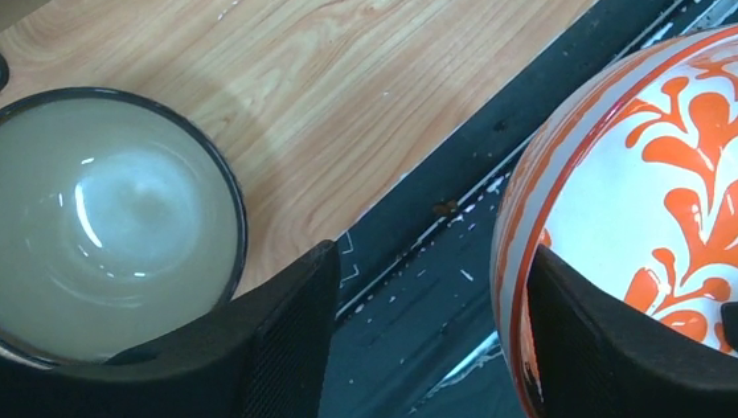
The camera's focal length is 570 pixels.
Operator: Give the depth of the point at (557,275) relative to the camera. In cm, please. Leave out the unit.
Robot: 11.2
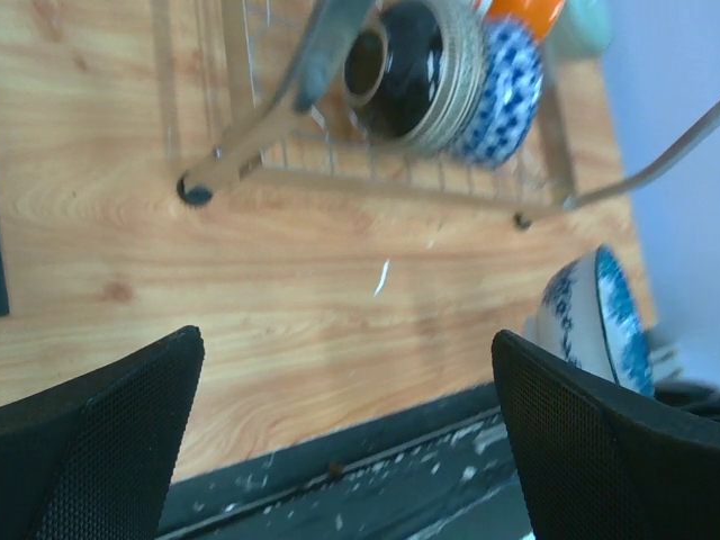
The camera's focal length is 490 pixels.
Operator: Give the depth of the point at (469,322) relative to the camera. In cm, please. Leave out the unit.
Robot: 47.3
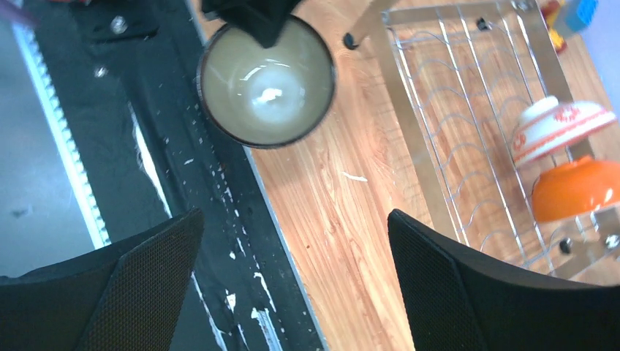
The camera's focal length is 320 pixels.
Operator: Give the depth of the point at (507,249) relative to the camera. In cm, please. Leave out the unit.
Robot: 44.8
